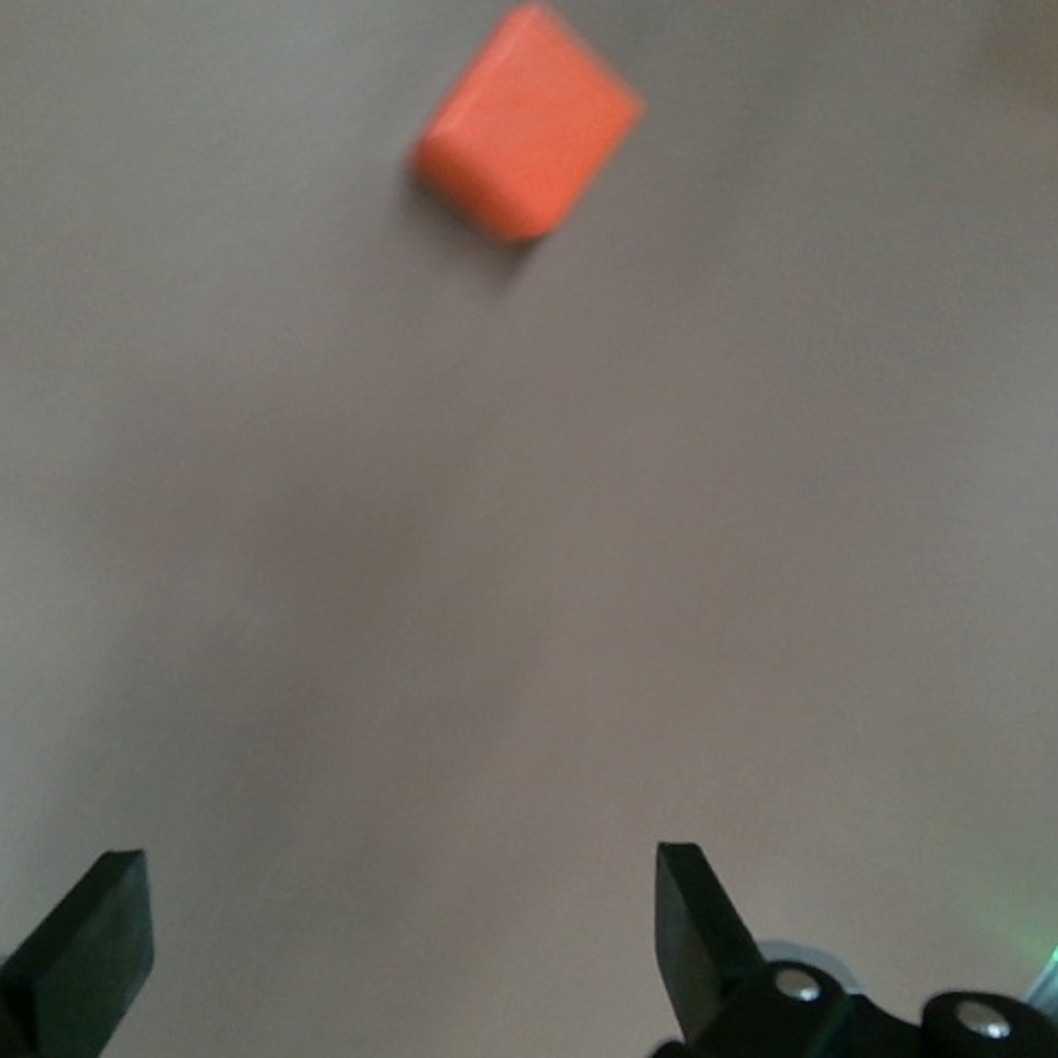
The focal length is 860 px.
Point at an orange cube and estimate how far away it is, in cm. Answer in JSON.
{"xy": [530, 150], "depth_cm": 27.3}
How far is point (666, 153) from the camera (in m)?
0.325
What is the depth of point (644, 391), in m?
0.349
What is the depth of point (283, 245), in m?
0.304
